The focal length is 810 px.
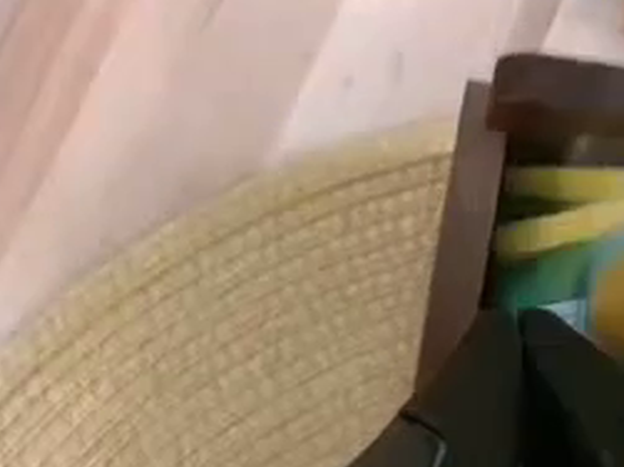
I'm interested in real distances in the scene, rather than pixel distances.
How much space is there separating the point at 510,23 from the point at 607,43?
0.073ft

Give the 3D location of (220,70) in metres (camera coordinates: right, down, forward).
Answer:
(-0.019, -0.036, 0.186)

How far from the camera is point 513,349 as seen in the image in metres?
0.089

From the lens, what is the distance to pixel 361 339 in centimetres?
17.1

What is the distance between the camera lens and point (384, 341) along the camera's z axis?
0.170 m

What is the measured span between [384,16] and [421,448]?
0.133 m

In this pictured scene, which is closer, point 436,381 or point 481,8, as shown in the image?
point 436,381

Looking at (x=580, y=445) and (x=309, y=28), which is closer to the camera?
(x=580, y=445)

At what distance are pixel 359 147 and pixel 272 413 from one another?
5.9cm

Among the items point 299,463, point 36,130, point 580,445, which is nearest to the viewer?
point 580,445

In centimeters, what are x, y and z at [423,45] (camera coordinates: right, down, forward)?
(2.6, -4.2, 17.9)

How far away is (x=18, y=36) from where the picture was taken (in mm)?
194

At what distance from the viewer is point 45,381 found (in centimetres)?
18.0

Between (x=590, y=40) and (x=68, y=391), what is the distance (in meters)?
0.135

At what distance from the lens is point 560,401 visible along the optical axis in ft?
0.254

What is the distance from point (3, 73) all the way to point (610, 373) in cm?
15.8

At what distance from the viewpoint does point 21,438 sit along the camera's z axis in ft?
0.589

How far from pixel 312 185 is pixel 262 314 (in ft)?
0.096

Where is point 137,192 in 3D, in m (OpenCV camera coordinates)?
(-0.036, -0.009, 0.184)

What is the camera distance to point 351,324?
0.172 meters

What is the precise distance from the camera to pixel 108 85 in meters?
0.189

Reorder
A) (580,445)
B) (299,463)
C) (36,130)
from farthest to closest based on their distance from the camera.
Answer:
(36,130) → (299,463) → (580,445)
